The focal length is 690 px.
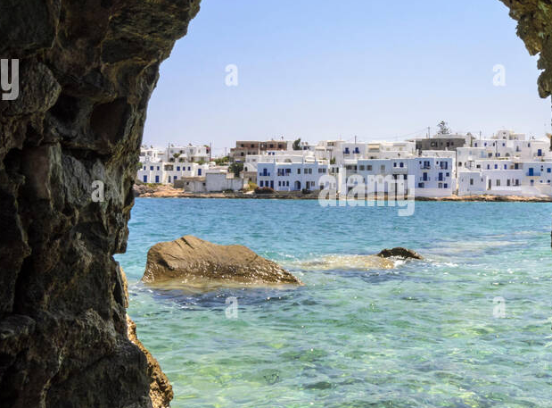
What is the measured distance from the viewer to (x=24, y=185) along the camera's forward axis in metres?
3.58

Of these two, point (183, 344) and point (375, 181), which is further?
point (375, 181)

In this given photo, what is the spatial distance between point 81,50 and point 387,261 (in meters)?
23.8

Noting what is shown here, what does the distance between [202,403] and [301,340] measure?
170 inches

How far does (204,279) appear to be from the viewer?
20.7 metres

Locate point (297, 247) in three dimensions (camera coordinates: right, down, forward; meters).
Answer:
(1.19, 2.34, 36.50)

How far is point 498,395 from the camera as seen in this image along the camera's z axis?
10.7 m

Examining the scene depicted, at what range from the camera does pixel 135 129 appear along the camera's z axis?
15.6 feet

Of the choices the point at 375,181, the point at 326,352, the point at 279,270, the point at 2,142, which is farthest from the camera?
the point at 375,181

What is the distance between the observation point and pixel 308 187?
79.1m

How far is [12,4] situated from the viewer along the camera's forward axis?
10.7 feet

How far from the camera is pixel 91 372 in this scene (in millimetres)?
3980

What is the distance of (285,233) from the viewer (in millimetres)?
45951

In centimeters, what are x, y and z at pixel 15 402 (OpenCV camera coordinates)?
(-125, 96, 349)

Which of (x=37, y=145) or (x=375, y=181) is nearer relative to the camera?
(x=37, y=145)

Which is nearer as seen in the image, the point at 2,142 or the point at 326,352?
the point at 2,142

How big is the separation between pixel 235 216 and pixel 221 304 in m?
44.4

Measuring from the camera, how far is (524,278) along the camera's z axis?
22.9 meters

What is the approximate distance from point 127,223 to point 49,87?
1.77 m

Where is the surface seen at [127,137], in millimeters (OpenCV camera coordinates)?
(-931, -416, 4604)

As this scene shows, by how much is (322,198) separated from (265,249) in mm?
42204

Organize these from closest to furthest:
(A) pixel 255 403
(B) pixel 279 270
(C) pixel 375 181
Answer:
(A) pixel 255 403
(B) pixel 279 270
(C) pixel 375 181

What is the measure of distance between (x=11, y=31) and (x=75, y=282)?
4.49 feet
